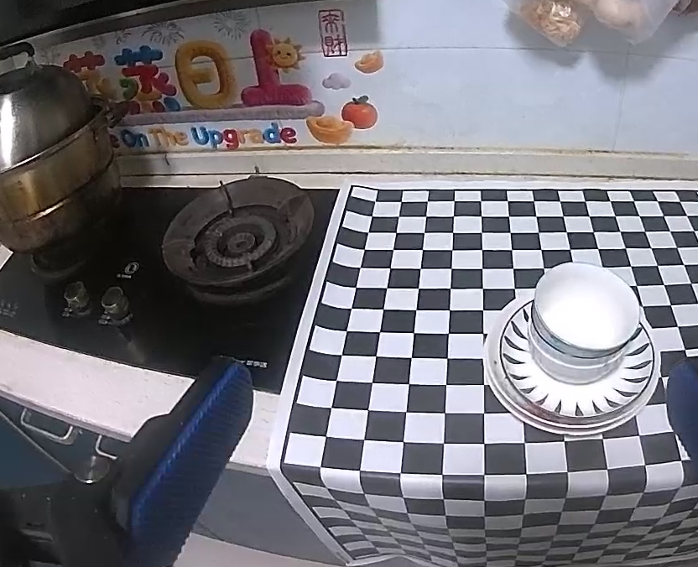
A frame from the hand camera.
### Camera-to-spot at pixel x=329, y=296 range? Use cm. Number only.
68.9

### Nearer to camera: the spot at pixel x=392, y=13, or the spot at pixel x=445, y=425?
spot at pixel x=445, y=425

### Can you tell how far the spot at pixel x=341, y=341 is from the camera? Use cm. Number only.
63.6

### Work out how far the spot at pixel x=643, y=418 is from the camera's viewpoint. Use cm. Number only.
48.5

